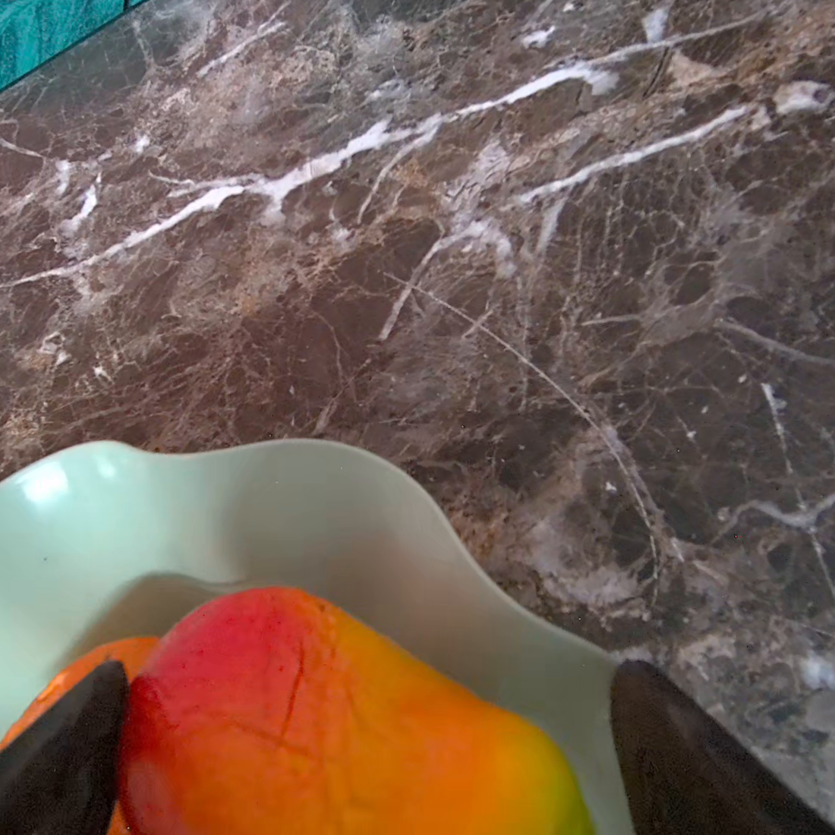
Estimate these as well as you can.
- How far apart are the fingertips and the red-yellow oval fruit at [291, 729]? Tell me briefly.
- 2 centimeters from the fingertips.
